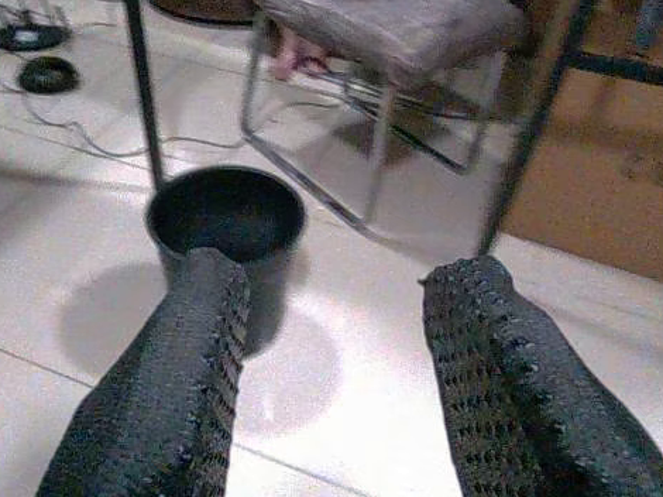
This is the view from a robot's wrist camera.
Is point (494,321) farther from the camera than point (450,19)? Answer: No.
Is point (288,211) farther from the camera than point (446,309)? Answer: Yes.
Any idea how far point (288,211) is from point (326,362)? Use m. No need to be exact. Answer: 0.27m.
